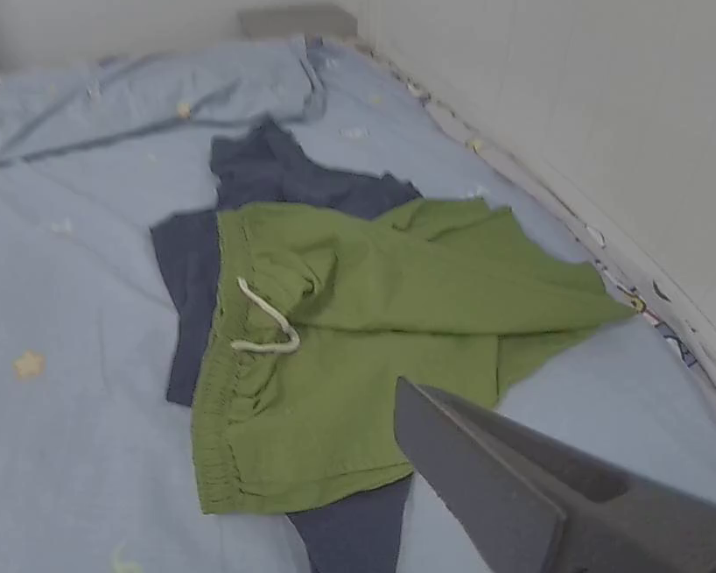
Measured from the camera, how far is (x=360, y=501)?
0.353 m

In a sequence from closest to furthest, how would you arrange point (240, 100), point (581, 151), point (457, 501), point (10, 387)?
point (457, 501)
point (10, 387)
point (581, 151)
point (240, 100)

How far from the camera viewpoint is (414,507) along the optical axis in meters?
0.373

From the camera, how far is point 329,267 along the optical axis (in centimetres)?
49.3

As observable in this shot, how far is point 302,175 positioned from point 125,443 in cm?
43.1

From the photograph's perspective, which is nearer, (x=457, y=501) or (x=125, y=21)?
(x=457, y=501)

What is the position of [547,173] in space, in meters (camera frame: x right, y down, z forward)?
(0.301, -0.158, 0.716)

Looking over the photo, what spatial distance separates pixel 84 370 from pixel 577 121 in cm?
70.0

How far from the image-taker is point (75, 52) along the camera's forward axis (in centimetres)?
135.0

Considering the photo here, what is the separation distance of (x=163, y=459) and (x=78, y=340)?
16.5cm

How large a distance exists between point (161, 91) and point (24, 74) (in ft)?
1.285

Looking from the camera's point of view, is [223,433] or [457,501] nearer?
[457,501]

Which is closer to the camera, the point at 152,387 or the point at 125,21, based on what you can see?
the point at 152,387

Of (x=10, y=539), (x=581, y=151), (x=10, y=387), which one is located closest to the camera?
(x=10, y=539)

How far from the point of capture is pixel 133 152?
2.265ft

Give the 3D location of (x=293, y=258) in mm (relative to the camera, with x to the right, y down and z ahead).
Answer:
(-67, -28, 488)

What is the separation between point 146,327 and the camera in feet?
1.483

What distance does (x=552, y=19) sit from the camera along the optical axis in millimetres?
610

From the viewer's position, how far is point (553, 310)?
507 mm

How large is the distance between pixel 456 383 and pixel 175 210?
16.48 inches

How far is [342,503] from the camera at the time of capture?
35.0cm

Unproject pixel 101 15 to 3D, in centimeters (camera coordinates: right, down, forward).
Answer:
(-91.1, -101.2, 130.3)

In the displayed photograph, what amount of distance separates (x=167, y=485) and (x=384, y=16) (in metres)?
1.175
